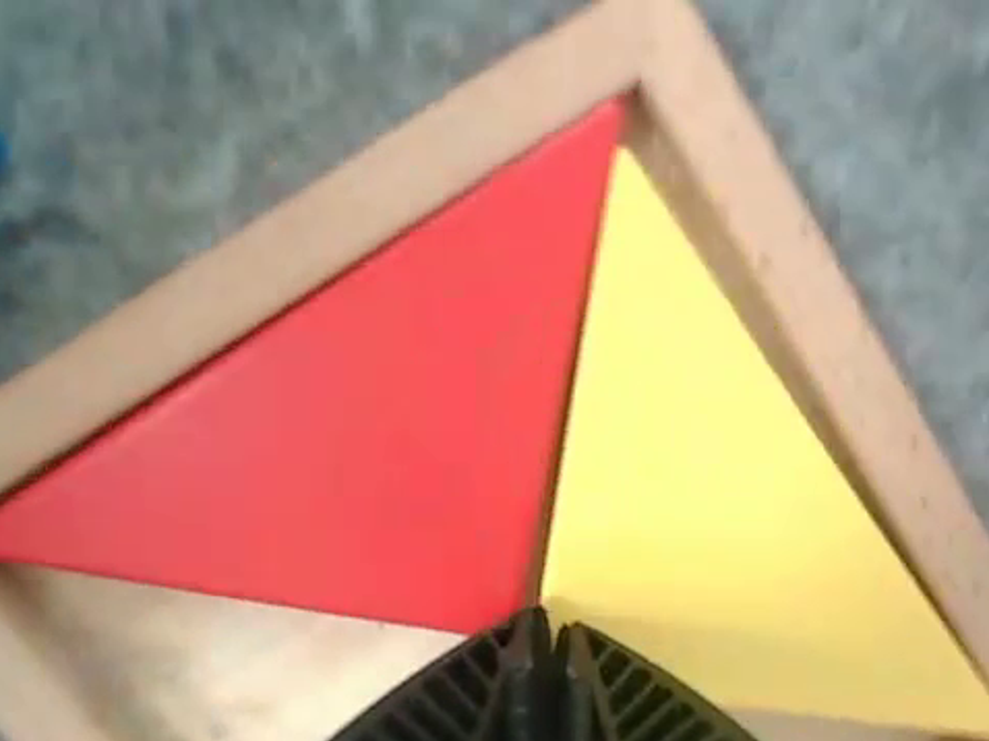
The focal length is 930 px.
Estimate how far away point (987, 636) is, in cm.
13.1
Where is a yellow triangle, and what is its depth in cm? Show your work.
Location: (723, 520)
Endpoints: (553, 617), (818, 440)
Span in pixels = √((818 - 553)² + (617 - 440)²) = 319 px
True span ≈ 4.3 cm
Distance = focal length × true span / span in pixels = 930 × 4.3 / 319 = 12.5 cm
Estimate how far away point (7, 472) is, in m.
0.11
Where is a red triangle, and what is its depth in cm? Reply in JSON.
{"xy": [342, 443], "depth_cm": 11.7}
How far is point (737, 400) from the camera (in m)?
0.12
